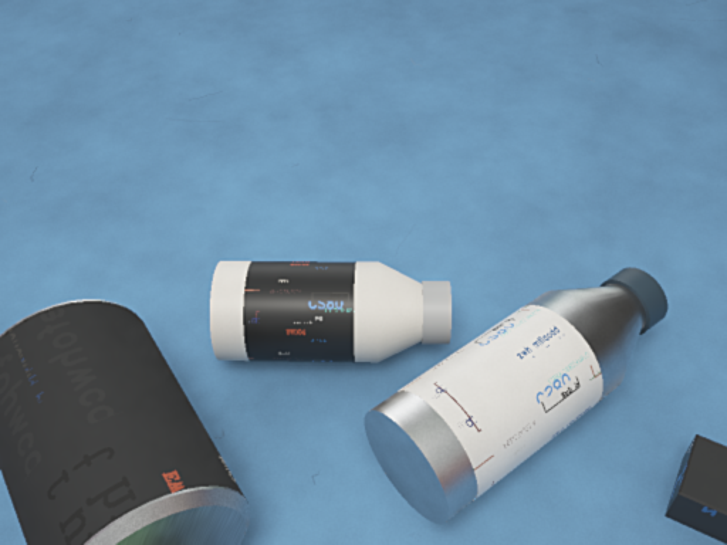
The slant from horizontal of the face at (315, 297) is 24 degrees.
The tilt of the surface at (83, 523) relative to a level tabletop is 24 degrees.
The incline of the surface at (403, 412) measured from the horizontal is 18 degrees.
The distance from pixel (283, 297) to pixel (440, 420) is 9.6 centimetres.
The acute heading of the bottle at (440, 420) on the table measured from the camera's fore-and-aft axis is 53 degrees.
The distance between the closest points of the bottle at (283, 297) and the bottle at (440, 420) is 1.2 centimetres.
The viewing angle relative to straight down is 43 degrees.
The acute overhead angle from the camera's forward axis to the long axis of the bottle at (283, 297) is 87 degrees.
